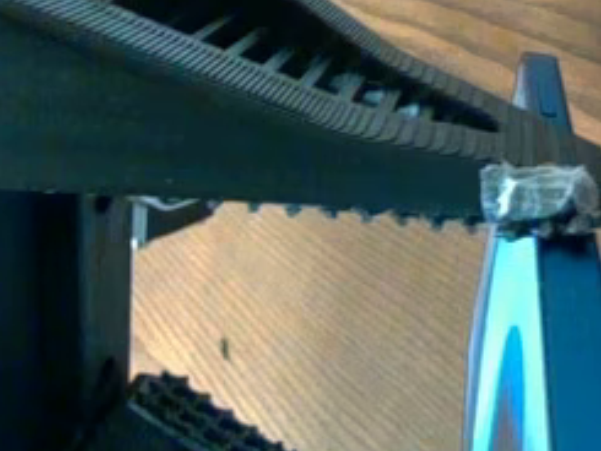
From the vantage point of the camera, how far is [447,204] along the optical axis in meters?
0.08

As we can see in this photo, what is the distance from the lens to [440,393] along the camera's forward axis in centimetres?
29.2

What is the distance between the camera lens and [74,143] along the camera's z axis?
76 millimetres

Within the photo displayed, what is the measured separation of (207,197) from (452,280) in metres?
0.23

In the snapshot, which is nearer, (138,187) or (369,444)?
(138,187)

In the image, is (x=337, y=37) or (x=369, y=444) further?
(x=369, y=444)

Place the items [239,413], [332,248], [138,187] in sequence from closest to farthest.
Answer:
[138,187] → [332,248] → [239,413]

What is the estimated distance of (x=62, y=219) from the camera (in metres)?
0.13

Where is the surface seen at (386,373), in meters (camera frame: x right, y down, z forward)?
(0.036, 0.060, 0.320)

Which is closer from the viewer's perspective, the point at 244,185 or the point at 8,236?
the point at 244,185

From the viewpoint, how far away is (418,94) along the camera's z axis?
0.327 ft

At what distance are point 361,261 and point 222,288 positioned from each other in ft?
0.40

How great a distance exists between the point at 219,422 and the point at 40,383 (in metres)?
0.04

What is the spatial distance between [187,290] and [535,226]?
403mm

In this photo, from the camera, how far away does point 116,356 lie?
0.16 meters

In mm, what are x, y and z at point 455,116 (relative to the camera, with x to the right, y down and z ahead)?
(20, -14, 99)

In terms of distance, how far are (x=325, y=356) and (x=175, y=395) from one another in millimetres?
196

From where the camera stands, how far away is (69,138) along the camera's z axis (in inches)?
2.98

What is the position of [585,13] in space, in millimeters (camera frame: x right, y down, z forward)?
(97, -73, 262)

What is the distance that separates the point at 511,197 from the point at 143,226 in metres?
0.11

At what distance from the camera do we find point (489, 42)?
0.30 metres

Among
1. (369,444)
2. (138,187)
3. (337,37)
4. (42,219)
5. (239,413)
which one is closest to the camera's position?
(138,187)

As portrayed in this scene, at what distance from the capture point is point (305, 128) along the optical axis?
0.08 meters
